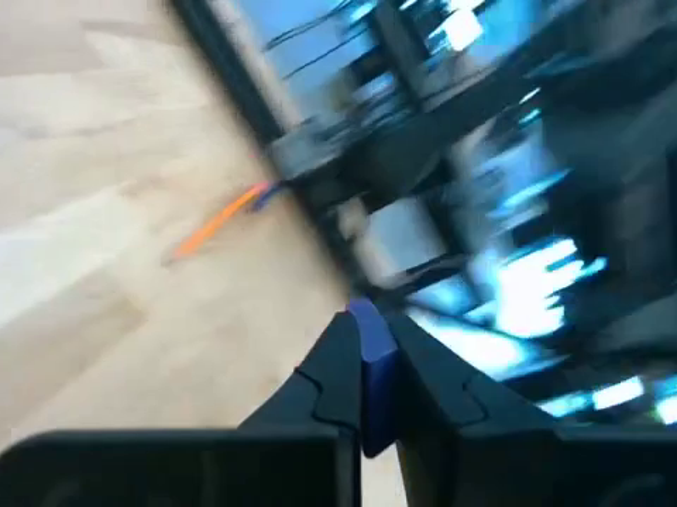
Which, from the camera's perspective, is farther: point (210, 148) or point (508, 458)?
point (210, 148)

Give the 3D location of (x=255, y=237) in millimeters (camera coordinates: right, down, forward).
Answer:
(-87, -17, 482)

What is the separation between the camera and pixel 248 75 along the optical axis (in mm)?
584

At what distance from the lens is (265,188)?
539 mm

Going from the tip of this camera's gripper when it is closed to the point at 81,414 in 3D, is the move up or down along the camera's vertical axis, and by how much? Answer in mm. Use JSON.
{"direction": "down", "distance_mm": 74}

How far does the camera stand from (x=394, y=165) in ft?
1.75

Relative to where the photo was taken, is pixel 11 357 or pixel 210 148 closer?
pixel 11 357

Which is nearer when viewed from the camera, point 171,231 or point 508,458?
point 508,458

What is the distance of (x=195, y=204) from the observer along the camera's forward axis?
0.42 meters

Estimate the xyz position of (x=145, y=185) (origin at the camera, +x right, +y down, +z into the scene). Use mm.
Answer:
(-161, -57, 378)

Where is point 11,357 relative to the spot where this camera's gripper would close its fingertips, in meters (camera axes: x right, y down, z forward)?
(-0.186, 0.036, 0.133)

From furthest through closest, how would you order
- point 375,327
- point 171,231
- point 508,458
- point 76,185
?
point 171,231 > point 76,185 > point 375,327 > point 508,458

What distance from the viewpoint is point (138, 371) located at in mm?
303

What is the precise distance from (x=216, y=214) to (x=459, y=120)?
287 mm

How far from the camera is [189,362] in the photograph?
1.121 ft

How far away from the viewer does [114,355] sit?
0.29 meters

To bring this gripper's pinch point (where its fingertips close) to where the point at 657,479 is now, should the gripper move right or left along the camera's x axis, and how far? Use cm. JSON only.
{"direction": "right", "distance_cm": 1.7}

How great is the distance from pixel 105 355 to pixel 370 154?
0.36 meters

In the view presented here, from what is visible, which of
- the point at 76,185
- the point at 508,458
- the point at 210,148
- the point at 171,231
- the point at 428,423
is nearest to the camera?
the point at 508,458

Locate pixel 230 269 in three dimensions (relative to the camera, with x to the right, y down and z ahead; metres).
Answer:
(-0.101, 0.015, 0.425)

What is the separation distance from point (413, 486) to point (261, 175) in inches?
19.43

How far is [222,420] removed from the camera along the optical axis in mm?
346

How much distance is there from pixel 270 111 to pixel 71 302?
0.39m

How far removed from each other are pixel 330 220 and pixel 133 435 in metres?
0.56

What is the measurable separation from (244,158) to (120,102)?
158 millimetres

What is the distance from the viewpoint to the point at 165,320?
0.34 metres

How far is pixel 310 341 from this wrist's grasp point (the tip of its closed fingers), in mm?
389
